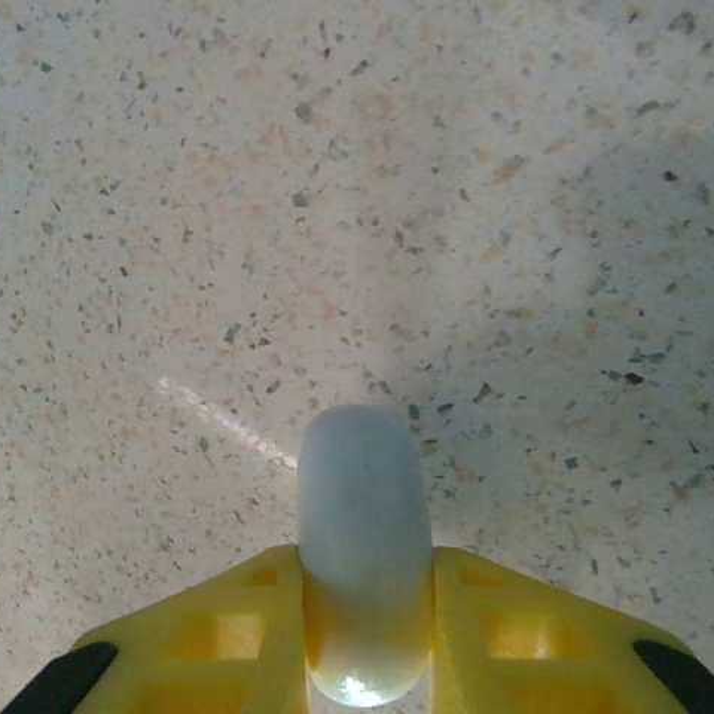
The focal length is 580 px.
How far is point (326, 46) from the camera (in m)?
0.11
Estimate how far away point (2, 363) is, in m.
0.18
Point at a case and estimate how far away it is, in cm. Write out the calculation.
Location: (360, 506)
Opposite edges: (299, 554), (432, 554)
Size in the image = 432 − 299 = 133 px
Actual size ≈ 1.9 cm
Depth = focal length × actual size ÷ size in the image = 580 × 1.9 ÷ 133 = 8.3 cm
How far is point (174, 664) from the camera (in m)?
0.06
